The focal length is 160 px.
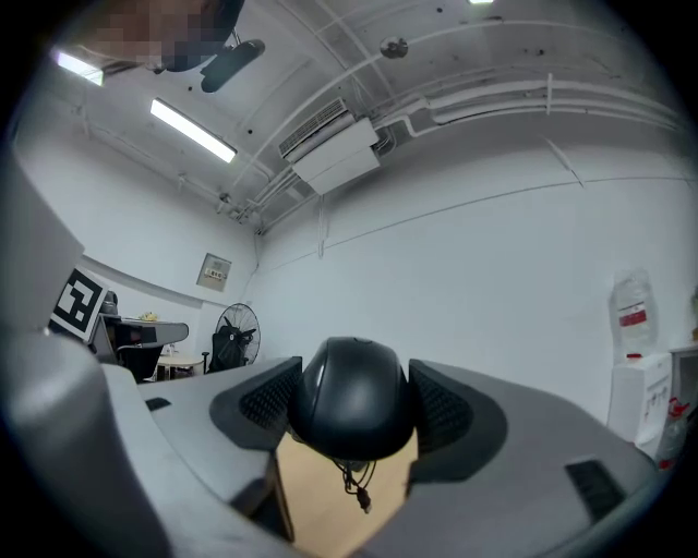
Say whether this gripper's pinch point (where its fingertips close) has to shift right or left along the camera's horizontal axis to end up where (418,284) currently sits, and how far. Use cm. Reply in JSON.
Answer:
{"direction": "right", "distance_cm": 46.3}

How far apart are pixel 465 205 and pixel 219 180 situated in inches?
122.45

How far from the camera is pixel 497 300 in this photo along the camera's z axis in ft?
2.588

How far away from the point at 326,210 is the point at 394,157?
1.077 meters

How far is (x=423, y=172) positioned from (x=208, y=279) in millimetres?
3173

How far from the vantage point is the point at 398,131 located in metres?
1.452

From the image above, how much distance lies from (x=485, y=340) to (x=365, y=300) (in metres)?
0.870

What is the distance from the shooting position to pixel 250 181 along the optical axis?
2.011m

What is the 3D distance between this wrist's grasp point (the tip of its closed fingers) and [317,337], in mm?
1466

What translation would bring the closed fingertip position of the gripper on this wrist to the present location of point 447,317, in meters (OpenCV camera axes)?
(0.595, 0.186, 0.825)

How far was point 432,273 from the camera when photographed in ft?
3.533

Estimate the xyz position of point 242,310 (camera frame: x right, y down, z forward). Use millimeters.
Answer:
(-1327, 371, 1756)

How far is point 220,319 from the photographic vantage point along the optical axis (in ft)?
5.351

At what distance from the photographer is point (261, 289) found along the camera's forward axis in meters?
2.385

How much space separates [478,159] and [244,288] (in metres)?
3.551

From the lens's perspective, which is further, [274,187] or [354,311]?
[274,187]

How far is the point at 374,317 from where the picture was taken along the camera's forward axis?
1212 mm

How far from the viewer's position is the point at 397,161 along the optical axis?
1644mm

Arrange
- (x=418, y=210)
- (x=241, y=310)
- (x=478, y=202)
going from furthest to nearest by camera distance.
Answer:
1. (x=241, y=310)
2. (x=418, y=210)
3. (x=478, y=202)

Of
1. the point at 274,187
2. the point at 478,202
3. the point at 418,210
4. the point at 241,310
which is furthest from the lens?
the point at 274,187

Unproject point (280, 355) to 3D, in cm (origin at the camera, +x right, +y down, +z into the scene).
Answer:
(-80.5, 85.6, 166.2)

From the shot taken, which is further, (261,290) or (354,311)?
(261,290)

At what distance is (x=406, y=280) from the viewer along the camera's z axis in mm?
1169

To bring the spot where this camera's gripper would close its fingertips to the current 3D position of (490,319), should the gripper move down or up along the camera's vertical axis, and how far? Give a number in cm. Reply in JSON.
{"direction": "down", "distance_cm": 18.3}

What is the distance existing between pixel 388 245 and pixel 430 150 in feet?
4.070

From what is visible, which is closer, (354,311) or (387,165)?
(354,311)

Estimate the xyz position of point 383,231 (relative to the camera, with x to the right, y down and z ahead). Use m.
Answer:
(0.271, -0.427, 1.428)
